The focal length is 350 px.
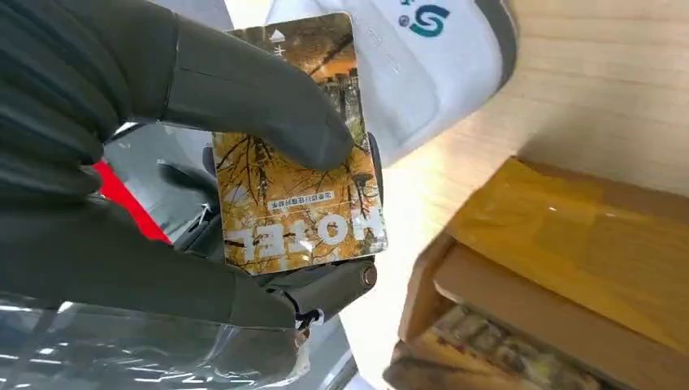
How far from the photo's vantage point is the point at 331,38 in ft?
0.420

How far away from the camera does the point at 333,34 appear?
0.420 ft
